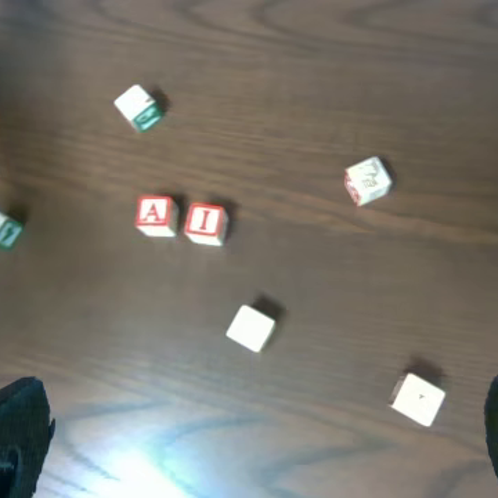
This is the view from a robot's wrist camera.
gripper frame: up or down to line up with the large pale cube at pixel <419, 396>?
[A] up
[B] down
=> [B]
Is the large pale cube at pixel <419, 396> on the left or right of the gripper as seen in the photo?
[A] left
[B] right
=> [B]
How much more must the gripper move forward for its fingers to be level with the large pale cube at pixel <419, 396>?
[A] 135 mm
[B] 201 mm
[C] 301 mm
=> [B]
